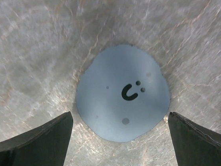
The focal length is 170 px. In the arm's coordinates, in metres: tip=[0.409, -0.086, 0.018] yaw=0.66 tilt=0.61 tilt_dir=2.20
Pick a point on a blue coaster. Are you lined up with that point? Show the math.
Blue coaster: at (122, 93)
Spot straight below the gripper: (119, 111)
Offset right in the picture ≈ 0.003 m
Offset up in the picture ≈ 0.017 m
Picture right, in the arm's axes = (cos(yaw), sin(yaw)) = (cos(0.66), sin(0.66)) = (0.790, 0.613)
Picture up, in the arm's axes = (-sin(yaw), cos(yaw)) = (-0.613, 0.790)
Move = offset right × picture right + offset up × picture up = 0.003 × (0.790, 0.613) + 0.017 × (-0.613, 0.790) = (-0.008, 0.015) m
Target = tip + move = (0.409, -0.086) + (-0.008, 0.015) = (0.401, -0.071) m
Length of the move = √((-0.008)² + 0.015²) = 0.017 m
Lined up (within 0.02 m)? 0.017 < 0.02, so yes
